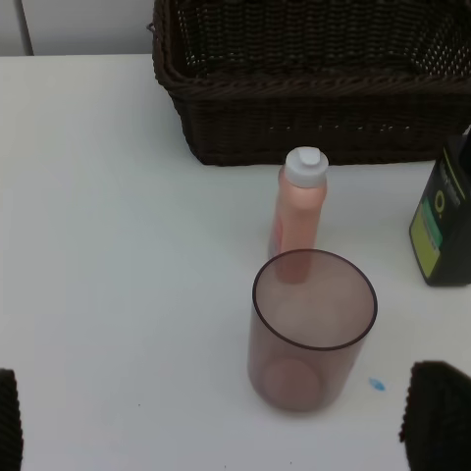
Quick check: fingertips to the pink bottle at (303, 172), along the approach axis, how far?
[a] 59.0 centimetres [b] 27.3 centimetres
[b] 27.3 centimetres

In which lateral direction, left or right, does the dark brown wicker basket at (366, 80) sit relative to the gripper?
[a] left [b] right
[b] right

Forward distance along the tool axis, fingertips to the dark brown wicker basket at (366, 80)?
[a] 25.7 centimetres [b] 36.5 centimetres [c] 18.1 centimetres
[b] 36.5 centimetres

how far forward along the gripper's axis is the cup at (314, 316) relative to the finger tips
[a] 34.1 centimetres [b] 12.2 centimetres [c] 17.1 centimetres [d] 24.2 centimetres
[d] 24.2 centimetres

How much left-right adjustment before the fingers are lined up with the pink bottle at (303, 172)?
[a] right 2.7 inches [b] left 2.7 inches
[a] right 2.7 inches

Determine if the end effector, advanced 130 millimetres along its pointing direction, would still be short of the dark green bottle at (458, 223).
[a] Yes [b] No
[a] Yes

